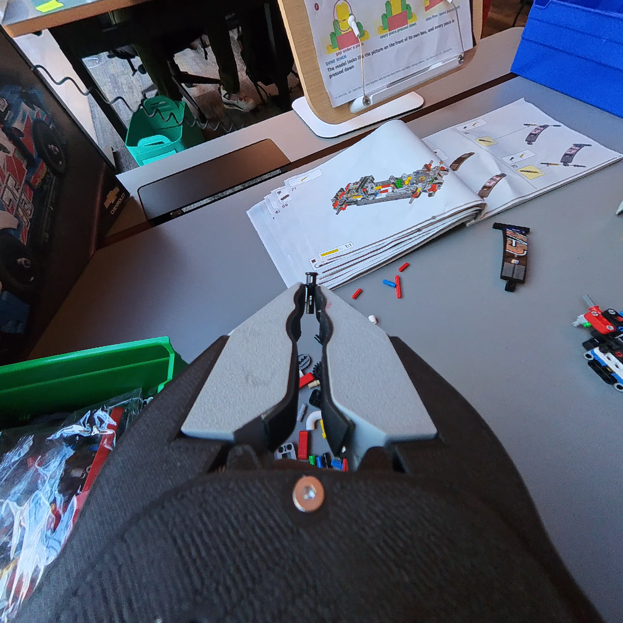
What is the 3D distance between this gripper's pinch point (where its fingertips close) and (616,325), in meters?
0.301

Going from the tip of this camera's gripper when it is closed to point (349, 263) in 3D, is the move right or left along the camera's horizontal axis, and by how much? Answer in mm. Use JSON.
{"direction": "right", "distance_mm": 48}

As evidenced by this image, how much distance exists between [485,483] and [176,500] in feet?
0.203

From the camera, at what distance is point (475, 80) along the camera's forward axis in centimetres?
52.6

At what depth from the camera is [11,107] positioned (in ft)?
0.938

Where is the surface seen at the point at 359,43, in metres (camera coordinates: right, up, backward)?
(0.065, 0.364, -0.355)

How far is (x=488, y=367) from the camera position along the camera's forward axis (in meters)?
0.262

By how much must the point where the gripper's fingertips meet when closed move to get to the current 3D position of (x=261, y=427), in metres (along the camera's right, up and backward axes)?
(-0.013, -0.045, 0.086)

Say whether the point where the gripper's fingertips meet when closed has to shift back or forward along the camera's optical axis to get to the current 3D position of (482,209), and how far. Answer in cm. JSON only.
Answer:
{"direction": "forward", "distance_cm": 18.2}

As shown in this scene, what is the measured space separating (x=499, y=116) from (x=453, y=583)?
2.092 feet

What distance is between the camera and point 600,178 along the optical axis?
0.368m

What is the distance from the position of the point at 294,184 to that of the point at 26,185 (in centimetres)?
32.8

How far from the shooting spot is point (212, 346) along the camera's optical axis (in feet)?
0.299

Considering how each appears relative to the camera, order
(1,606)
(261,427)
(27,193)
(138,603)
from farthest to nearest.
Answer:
(27,193) > (1,606) > (261,427) > (138,603)

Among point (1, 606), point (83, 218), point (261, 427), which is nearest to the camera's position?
point (261, 427)

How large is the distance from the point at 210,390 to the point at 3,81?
1.471ft

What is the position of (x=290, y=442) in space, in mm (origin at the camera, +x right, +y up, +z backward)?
(-19, -123, -245)

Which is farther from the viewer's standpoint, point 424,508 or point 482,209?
point 482,209

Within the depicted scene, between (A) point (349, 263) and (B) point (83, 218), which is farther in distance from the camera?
(B) point (83, 218)

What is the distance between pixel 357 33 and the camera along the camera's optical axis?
34.5cm

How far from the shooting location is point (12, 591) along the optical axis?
0.560ft

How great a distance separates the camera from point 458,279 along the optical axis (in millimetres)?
314

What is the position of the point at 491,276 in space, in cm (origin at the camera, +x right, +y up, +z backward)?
(21.4, 4.2, -31.1)

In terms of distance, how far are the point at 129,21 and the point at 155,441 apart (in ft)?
5.604

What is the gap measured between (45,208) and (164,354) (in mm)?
293

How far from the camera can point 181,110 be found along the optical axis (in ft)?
4.917

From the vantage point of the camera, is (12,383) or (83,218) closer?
(12,383)
